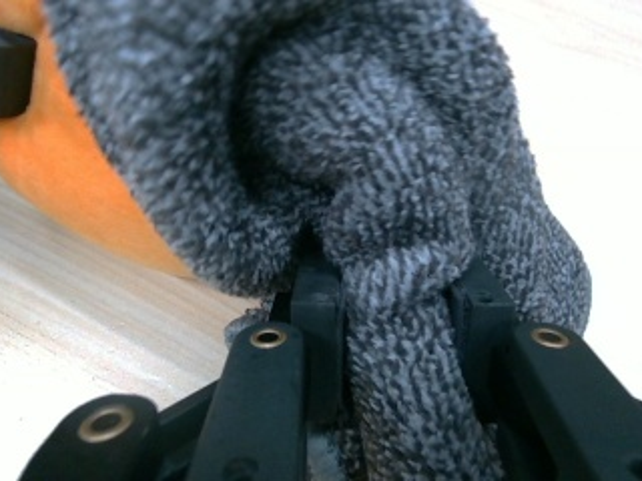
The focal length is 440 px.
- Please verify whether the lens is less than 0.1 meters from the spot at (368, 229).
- Yes.
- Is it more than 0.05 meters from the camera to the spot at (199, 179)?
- Yes.
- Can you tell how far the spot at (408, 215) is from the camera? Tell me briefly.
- 0.073 meters, roughly.
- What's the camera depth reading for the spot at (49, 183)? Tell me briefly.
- The camera is 0.117 meters from the spot at (49, 183).
